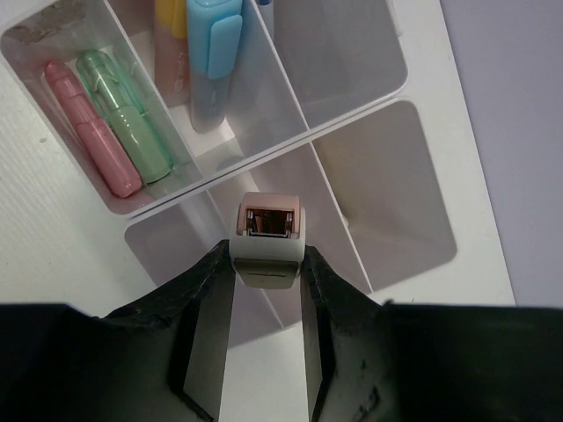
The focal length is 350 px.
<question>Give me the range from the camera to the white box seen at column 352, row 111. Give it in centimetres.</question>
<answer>16 centimetres</answer>
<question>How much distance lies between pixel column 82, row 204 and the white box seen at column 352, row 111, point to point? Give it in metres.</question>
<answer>0.18 metres</answer>
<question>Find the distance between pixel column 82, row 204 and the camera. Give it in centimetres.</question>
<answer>23 centimetres</answer>
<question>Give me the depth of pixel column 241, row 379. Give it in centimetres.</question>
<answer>29 centimetres</answer>
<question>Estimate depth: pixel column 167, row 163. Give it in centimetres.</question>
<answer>23 centimetres</answer>
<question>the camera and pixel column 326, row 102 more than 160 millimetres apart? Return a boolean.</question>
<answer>true</answer>
